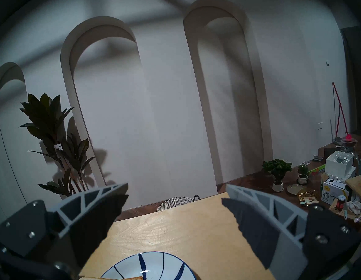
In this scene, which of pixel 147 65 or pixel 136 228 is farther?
pixel 147 65

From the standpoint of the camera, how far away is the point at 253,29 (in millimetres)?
1513

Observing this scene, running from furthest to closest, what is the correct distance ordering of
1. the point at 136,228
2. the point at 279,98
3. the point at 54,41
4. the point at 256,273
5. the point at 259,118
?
the point at 259,118 > the point at 279,98 > the point at 54,41 > the point at 136,228 > the point at 256,273

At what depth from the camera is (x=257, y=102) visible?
1.824 meters

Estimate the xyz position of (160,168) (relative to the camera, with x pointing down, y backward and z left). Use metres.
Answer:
(0.348, -1.797, 0.237)

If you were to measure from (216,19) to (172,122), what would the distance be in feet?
4.492

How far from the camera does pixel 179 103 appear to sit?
152.6 centimetres

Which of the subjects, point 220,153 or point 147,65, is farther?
point 220,153

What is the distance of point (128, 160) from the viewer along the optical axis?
173.3 centimetres

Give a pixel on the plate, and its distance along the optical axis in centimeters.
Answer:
[173, 268], 25.4 centimeters

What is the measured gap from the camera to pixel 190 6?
4.614 feet

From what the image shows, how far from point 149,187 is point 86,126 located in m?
1.034

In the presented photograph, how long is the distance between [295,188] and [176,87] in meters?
1.612

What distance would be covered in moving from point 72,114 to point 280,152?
2.408 metres

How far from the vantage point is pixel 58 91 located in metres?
1.314

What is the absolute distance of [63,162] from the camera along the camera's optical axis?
4.415 ft

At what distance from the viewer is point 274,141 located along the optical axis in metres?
1.755

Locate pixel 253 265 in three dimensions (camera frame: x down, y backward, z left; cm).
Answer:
(24.3, -24.6, -14.3)
